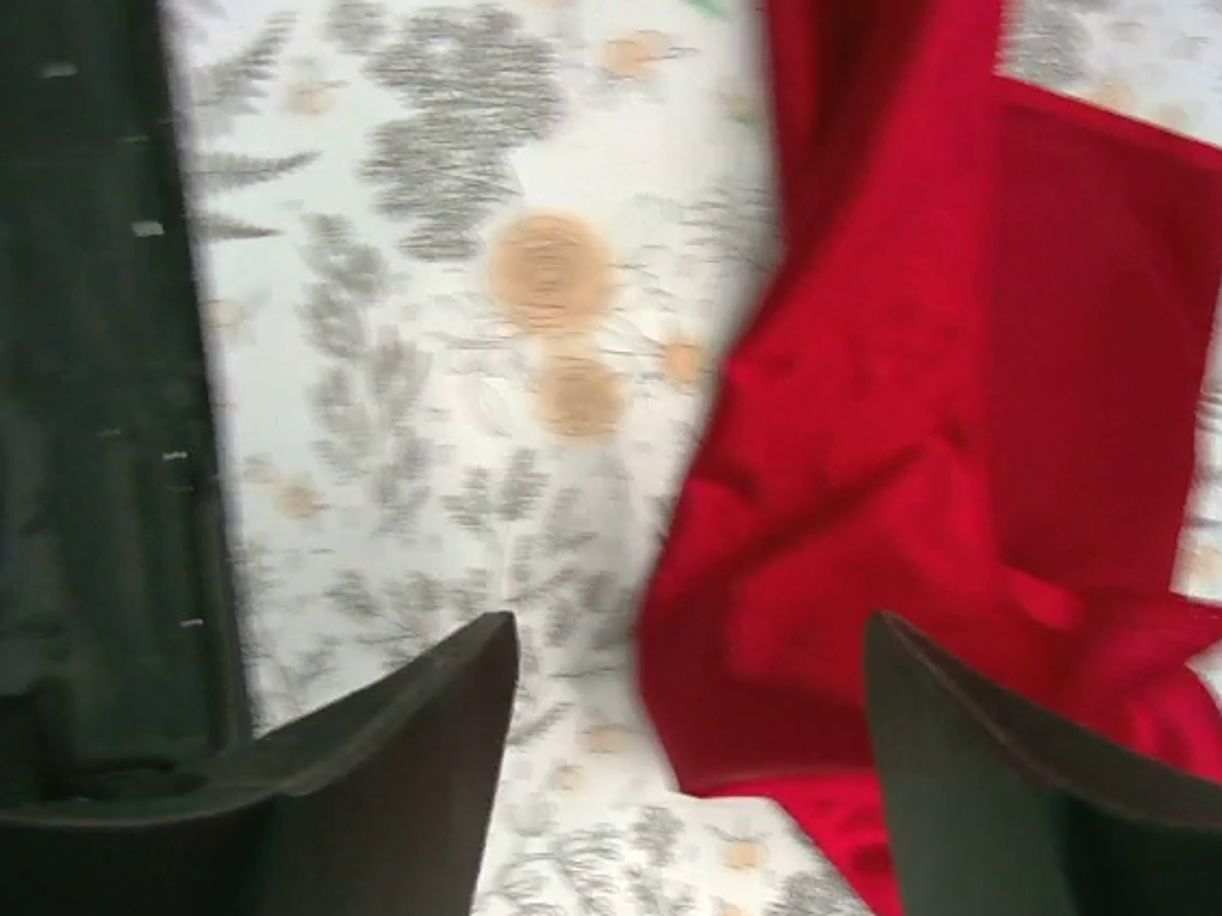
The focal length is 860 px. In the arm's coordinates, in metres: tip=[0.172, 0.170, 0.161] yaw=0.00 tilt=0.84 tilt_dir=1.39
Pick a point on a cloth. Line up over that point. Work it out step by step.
Cloth: pixel (951, 437)
Where the gripper would land: (610, 559)
Offset right in the image ~ 0.120 m
Offset up in the image ~ 0.042 m
Image right, in the arm's axes = (cos(yaw), sin(yaw)) = (cos(0.00), sin(0.00)) = (1.000, 0.000)
Image up, in the arm's axes = (-sin(yaw), cos(yaw)) = (0.000, 1.000)
Move = offset right * image right + offset up * image up = 0.120 * (1.000, 0.000) + 0.042 * (0.000, 1.000) = (0.120, 0.042) m
New position = tip + move = (0.172, 0.170) + (0.120, 0.042) = (0.292, 0.212) m
Length of the move = sqrt(0.120**2 + 0.042**2) = 0.127 m
Already lined up (within 0.02 m)? 0.127 >= 0.02, so no
